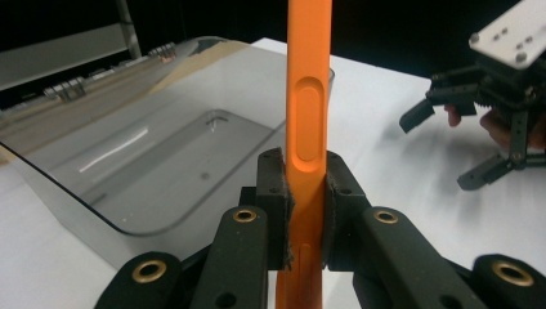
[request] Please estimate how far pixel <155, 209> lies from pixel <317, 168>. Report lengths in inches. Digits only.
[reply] 8.5
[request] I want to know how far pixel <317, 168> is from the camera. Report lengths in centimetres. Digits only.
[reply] 8.8
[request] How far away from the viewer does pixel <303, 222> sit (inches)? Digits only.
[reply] 3.5
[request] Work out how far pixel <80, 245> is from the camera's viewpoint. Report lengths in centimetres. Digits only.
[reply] 22.9
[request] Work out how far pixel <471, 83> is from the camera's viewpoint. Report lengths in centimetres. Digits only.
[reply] 29.1
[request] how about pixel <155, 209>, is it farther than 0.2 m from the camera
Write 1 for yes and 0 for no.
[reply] 1
